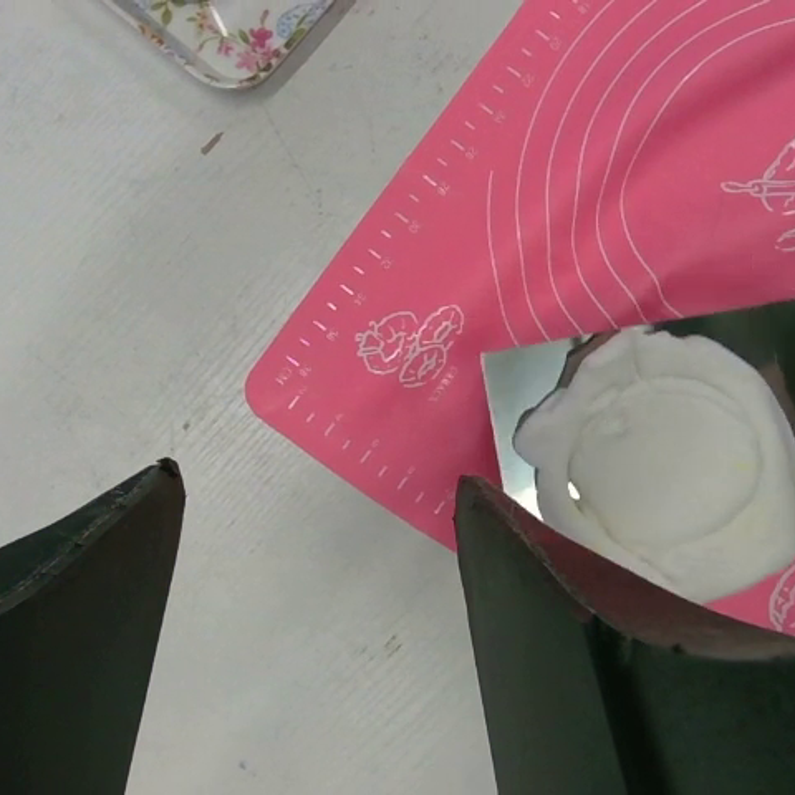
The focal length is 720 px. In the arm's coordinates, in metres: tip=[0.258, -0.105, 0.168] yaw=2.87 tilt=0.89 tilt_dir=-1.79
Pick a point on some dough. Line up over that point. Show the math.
Dough: pixel (661, 431)
Where the gripper would land: (352, 445)
Error right in the image ≈ 0.103 m
Error up in the image ≈ 0.010 m
Image right, in the arm's axes = (cos(yaw), sin(yaw)) = (cos(2.87), sin(2.87)) = (-0.963, 0.268)
Image up, in the arm's axes = (-sin(yaw), cos(yaw)) = (-0.268, -0.963)
Move = error right · image right + error up · image up = 0.103 · (-0.963, 0.268) + 0.010 · (-0.268, -0.963) = (-0.102, 0.018) m
Goal = tip + move = (0.258, -0.105) + (-0.102, 0.018) = (0.156, -0.087) m
Length of the move = √((-0.102)² + 0.018²) = 0.104 m
Lined up already (within 0.02 m)? 0.104 ≥ 0.02, so no
